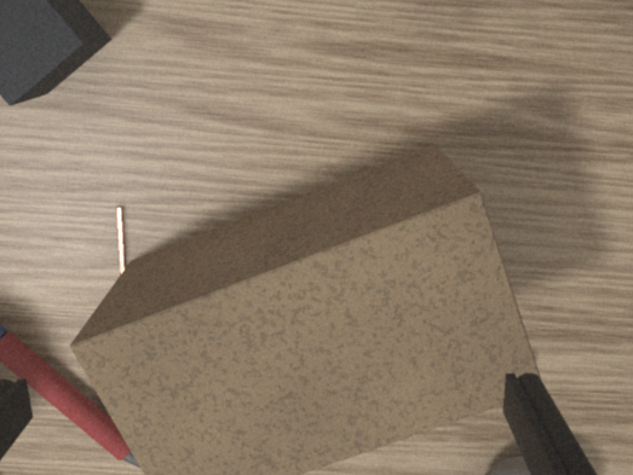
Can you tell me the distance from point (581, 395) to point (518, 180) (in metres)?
0.14

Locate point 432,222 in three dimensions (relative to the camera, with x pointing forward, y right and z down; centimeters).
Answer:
(24.1, 4.3, -0.5)

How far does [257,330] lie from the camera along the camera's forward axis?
0.26 m

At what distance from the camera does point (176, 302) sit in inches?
10.05

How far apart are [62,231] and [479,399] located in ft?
0.72

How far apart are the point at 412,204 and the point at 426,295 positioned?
35mm

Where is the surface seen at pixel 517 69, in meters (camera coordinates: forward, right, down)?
(0.316, 0.097, -0.081)

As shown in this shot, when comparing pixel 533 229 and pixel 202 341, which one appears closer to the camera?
pixel 202 341

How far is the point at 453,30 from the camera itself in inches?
12.20

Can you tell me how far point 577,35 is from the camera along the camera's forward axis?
12.25 inches

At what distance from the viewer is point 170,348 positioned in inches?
10.12

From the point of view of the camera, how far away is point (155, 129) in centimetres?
32.4

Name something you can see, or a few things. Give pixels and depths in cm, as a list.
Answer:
- marker (52, 387): 35.4 cm
- cube (23, 29): 26.9 cm
- box (308, 332): 25.5 cm

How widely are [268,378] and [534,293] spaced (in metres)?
0.17

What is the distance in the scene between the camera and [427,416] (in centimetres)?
26.8

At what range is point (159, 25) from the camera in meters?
0.31
